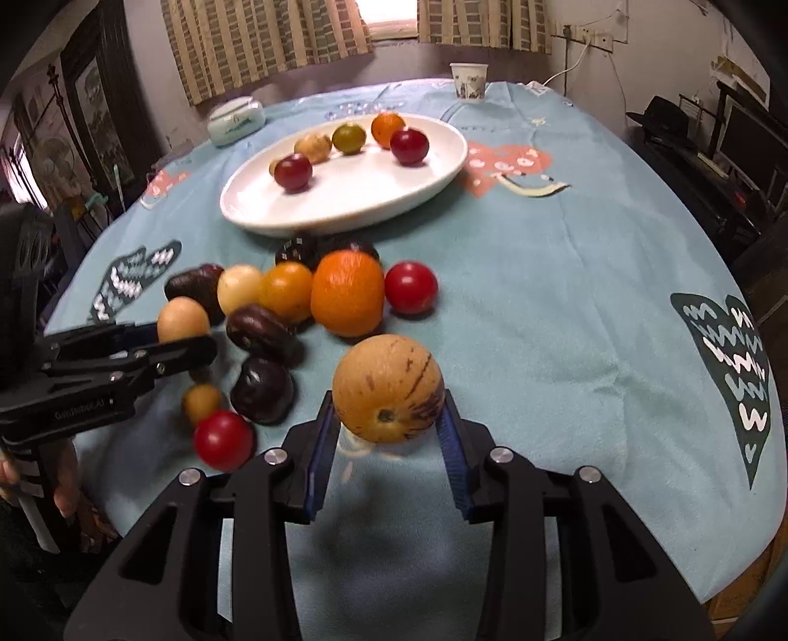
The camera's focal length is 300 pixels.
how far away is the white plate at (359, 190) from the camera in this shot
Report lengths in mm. 265 millimeters
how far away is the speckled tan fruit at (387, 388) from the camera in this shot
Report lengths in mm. 95 millimeters
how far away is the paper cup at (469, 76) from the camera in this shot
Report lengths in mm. 402 millimeters
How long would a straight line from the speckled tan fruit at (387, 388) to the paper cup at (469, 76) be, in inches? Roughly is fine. 23 inches
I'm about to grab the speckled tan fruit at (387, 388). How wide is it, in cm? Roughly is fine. 4 centimeters
